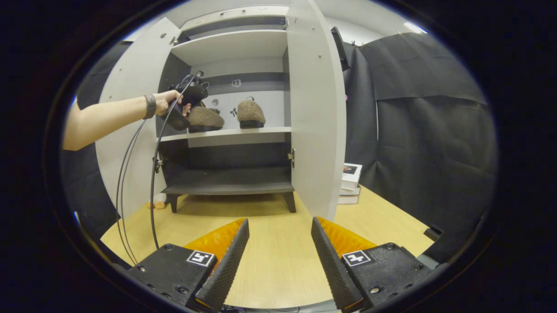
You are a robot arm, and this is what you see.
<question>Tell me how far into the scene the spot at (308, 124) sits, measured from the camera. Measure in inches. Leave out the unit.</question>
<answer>11.2</answer>
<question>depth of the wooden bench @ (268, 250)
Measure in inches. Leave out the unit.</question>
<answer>12.1</answer>
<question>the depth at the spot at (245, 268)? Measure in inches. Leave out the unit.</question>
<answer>9.3</answer>
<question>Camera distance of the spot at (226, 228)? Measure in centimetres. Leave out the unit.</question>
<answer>11.8</answer>
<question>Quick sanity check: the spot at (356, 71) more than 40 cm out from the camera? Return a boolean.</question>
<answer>true</answer>
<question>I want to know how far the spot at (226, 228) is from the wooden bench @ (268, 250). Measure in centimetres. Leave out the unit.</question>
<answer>27.6</answer>
